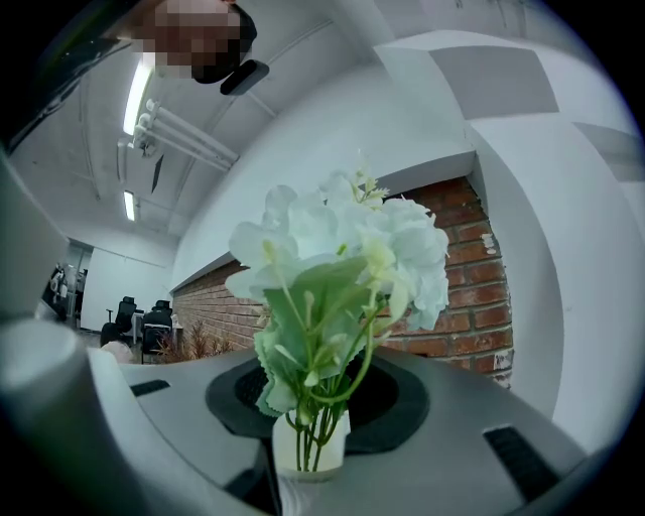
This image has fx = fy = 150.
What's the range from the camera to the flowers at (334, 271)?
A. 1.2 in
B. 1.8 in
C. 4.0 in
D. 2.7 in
D
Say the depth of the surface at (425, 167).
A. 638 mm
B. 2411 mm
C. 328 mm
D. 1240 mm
C
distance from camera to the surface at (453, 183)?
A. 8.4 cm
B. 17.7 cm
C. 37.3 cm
C
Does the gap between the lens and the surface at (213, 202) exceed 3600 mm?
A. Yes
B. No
B
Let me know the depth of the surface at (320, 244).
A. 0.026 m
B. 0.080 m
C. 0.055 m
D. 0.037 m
B
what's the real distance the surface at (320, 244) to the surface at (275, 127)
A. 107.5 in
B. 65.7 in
B
